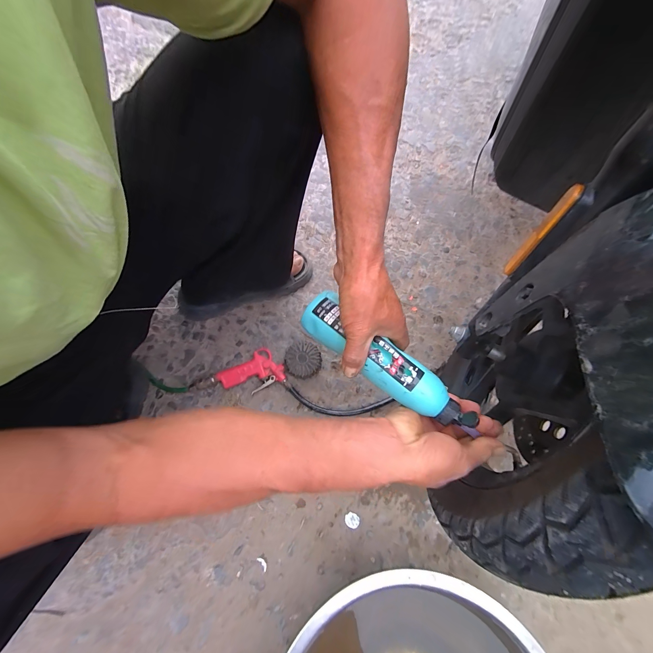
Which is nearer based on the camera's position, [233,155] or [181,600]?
[233,155]

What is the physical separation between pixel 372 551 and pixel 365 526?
3.6 cm

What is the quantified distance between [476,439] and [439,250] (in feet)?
1.649

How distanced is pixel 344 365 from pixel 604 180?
0.271m

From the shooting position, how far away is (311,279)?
64.9 cm

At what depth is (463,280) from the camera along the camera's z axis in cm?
65.6

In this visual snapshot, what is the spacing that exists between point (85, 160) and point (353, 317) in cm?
22.5

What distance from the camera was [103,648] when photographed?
42.5 centimetres

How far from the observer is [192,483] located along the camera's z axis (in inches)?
9.37

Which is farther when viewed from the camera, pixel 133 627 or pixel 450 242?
pixel 450 242

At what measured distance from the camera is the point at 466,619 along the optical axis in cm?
41.5

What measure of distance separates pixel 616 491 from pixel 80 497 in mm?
352

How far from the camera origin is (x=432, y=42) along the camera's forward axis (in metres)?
1.036

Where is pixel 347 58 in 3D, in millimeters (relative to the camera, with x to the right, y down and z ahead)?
(16, -204, 218)

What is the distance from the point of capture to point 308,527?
1.566 ft

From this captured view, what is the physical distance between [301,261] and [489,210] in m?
0.513

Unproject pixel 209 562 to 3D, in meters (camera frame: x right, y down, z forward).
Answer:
(-0.187, 0.377, 0.458)

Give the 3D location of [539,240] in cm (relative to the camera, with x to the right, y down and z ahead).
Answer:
(20.1, -8.1, 27.2)

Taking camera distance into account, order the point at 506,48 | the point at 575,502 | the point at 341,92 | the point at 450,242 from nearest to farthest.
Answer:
1. the point at 575,502
2. the point at 341,92
3. the point at 450,242
4. the point at 506,48

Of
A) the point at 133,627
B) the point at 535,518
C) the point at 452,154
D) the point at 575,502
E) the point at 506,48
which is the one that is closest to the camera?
the point at 575,502

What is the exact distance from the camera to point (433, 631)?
40.5 cm

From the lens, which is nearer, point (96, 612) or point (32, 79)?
point (32, 79)

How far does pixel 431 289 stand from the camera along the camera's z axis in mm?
645
